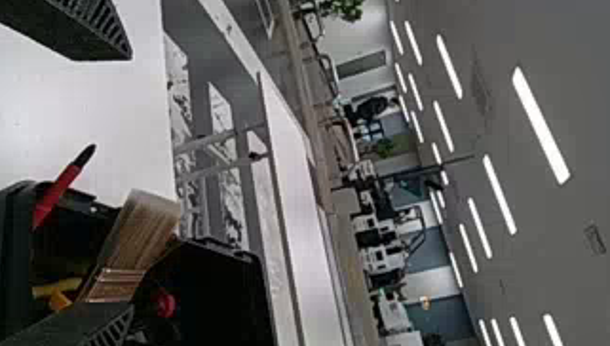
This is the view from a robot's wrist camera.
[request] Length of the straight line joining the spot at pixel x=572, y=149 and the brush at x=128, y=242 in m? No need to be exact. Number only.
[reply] 4.3
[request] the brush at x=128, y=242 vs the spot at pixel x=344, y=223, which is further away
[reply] spot at pixel x=344, y=223
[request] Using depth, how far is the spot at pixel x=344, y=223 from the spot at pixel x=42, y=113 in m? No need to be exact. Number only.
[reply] 7.1
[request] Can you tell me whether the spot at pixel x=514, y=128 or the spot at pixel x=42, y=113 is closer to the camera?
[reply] spot at pixel x=42, y=113
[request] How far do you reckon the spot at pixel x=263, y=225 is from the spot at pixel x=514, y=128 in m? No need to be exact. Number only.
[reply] 3.4
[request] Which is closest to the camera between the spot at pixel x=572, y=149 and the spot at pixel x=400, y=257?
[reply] spot at pixel x=572, y=149
